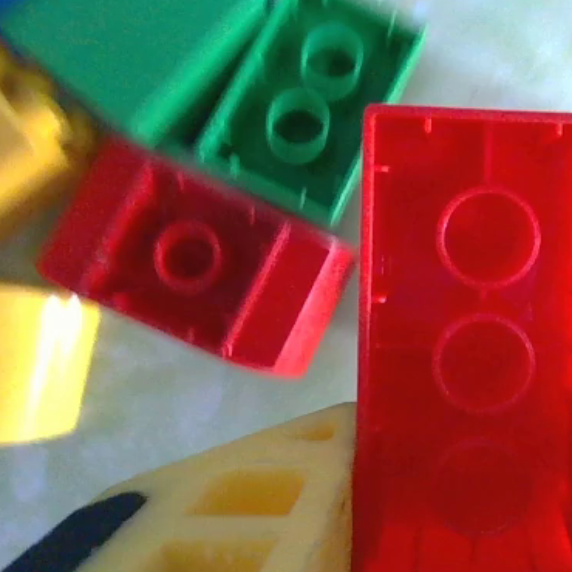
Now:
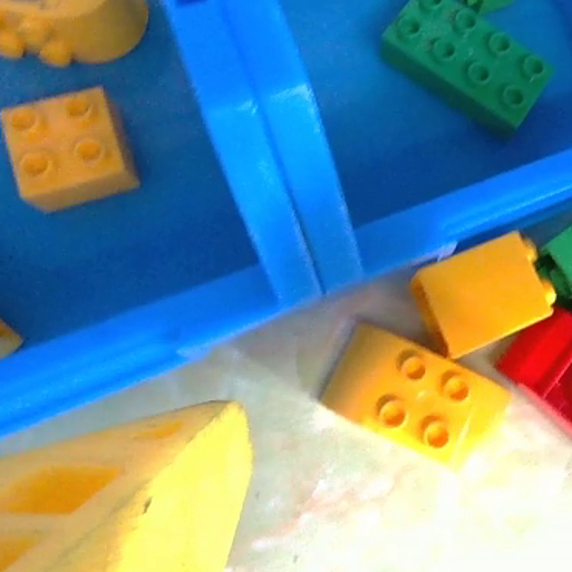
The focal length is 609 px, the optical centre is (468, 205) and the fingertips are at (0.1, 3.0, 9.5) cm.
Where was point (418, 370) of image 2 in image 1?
out of view
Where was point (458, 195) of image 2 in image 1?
out of view
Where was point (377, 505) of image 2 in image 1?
out of view
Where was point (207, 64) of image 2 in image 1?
out of view
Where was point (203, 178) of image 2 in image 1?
out of view
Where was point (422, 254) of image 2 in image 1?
out of view
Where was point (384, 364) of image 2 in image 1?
out of view
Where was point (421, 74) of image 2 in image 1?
out of view
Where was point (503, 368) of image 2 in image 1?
[42, 264]
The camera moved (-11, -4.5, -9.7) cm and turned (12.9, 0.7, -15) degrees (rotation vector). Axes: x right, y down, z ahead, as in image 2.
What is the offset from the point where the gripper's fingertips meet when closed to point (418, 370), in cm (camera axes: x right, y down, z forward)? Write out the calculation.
Same point in image 1: out of view, so can't triangulate
Estimated depth: about 20.7 cm
Right of the camera = (x - centre x) * depth / focal length = (418 - 468) * 20.7 / 609 = -1.7 cm
Down from the camera = (y - centre y) * depth / focal length = (370 - 205) * 20.7 / 609 = 5.6 cm
Offset = (right, down, depth) - fingertips = (-1.7, 5.6, 20.7) - (0.1, 3.0, 9.5) = (-1.8, 2.6, 11.2) cm
Between the fingers? no
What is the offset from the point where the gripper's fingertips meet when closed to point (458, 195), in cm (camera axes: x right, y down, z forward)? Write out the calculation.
Same point in image 1: out of view, so can't triangulate
Estimated depth: about 18.9 cm
Right of the camera = (x - centre x) * depth / focal length = (458 - 468) * 18.9 / 609 = -0.3 cm
Down from the camera = (y - centre y) * depth / focal length = (195 - 205) * 18.9 / 609 = -0.3 cm
Offset = (right, down, depth) - fingertips = (-0.3, -0.3, 18.9) - (0.1, 3.0, 9.5) = (-0.4, -3.3, 9.4) cm
Between the fingers? no
